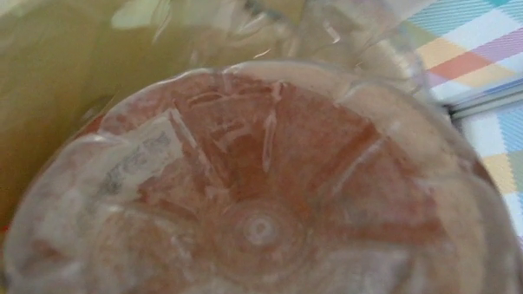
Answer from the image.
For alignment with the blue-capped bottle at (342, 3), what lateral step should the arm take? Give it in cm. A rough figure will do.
right: 3 centimetres

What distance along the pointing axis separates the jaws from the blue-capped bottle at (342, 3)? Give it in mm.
104 millimetres

